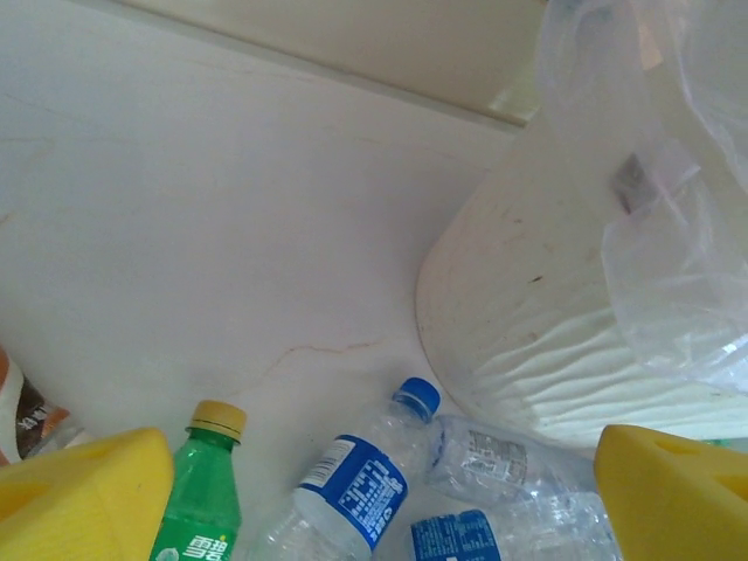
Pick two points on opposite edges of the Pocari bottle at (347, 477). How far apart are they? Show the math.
Actual size ~ 5.0 cm
Edges: (321, 457), (394, 514)
Size in pixels = sqrt((394 - 321)**2 + (514 - 457)**2) = 93 px
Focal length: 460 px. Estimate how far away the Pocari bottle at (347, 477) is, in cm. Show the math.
Distance = focal length * actual size / size in pixels = 460 * 5.0 / 93 = 24.7 cm
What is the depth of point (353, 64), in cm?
49.6
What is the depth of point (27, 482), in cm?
7.1
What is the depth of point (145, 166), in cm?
35.8
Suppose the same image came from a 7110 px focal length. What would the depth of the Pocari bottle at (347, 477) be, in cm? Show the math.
Distance = focal length * actual size / size in pixels = 7110 * 5.0 / 93 = 382.3 cm
